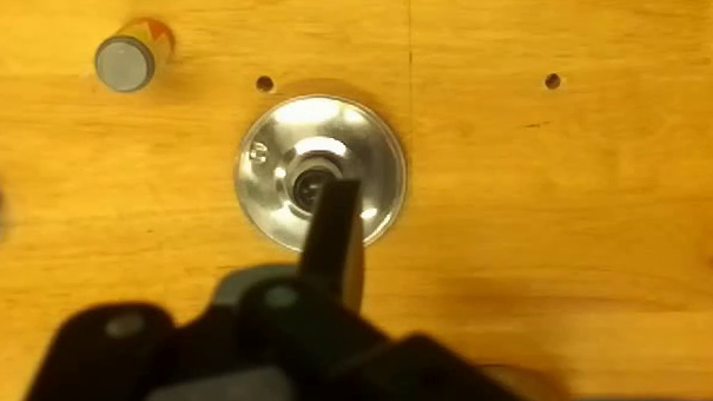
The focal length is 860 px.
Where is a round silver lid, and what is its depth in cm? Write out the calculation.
Pixel: (319, 139)
Edge pixels: (235, 178), (404, 164)
Apparent size = √((404 − 235)² + (178 − 164)²) = 170 px
Physical size ≈ 9.3 cm
Depth = focal length × physical size ÷ apparent size = 860 × 9.3 ÷ 170 = 47.0 cm
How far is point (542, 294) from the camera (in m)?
0.515
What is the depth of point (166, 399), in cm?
10.4
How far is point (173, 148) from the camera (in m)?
0.481
